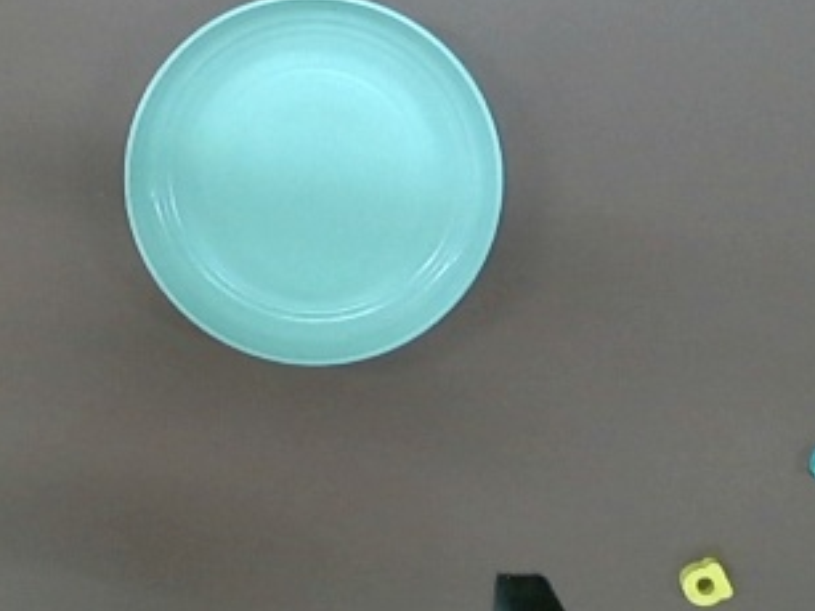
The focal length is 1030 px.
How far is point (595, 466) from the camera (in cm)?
58.0
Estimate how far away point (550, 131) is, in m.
0.544
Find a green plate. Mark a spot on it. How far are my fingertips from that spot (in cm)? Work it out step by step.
Where the fingertips would meet: at (195, 597), depth ≈ 16.4 cm
Green plate: at (314, 144), depth ≈ 54.9 cm
Forward = object depth - fingertip depth = 54.9 - 16.4 = 38.5 cm
Right of the fingertips ≈ 3.9 cm
Down from the fingertips ≈ -9.6 cm
Straight-line distance = √(forward² + right² + down²) = √(38.5² + 3.9² + (-9.6)²) = 39.9 cm
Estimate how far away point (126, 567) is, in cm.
61.8
